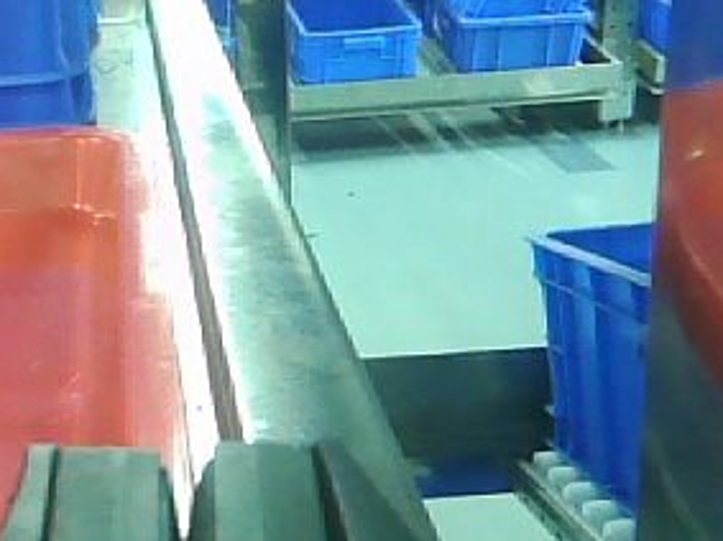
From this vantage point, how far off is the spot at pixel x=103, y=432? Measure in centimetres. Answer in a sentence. The distance from the camera to the spot at pixel x=103, y=432 is 32.3 centimeters.
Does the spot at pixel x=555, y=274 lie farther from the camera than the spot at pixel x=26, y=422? yes
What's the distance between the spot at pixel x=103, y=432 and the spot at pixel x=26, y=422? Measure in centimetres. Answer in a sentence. As the crow flies, the spot at pixel x=103, y=432 to the spot at pixel x=26, y=422 is 2.7 centimeters.
